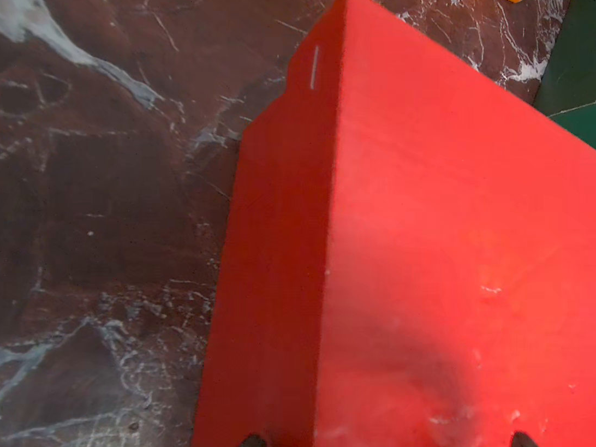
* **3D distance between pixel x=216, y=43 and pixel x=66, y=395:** 6.6 inches
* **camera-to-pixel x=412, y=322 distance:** 3.7 inches
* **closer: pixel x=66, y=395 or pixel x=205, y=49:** Pixel x=66, y=395
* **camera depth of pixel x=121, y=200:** 7.5 inches
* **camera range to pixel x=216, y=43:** 8.3 inches
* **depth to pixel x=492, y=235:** 4.4 inches
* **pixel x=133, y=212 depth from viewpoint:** 7.6 inches
